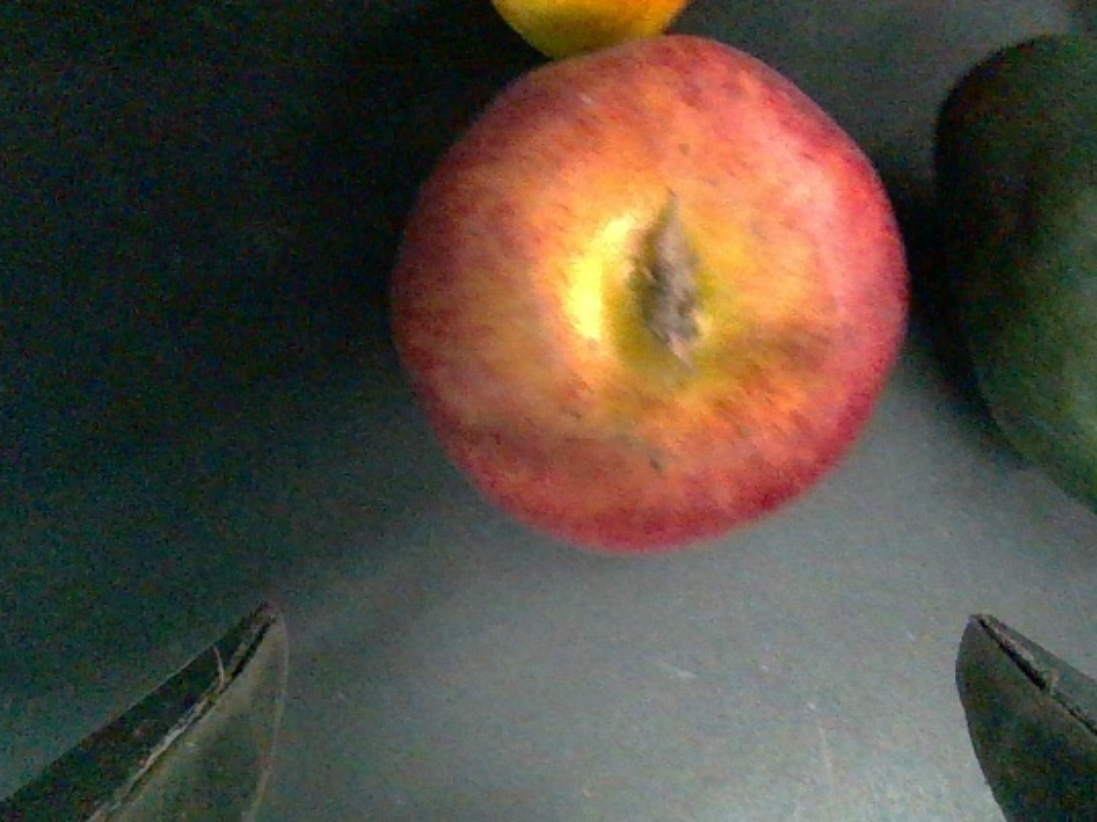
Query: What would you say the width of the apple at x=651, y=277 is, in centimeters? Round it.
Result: 7 centimetres
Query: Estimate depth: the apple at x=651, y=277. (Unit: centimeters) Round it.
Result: 10 centimetres
